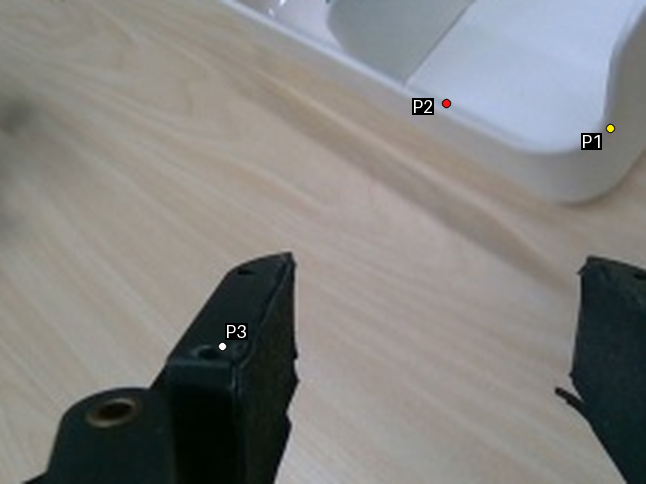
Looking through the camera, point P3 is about 2.9 in away.
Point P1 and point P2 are 3.5 in apart.
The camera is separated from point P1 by 7.2 in.
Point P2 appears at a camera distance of 10.3 in.
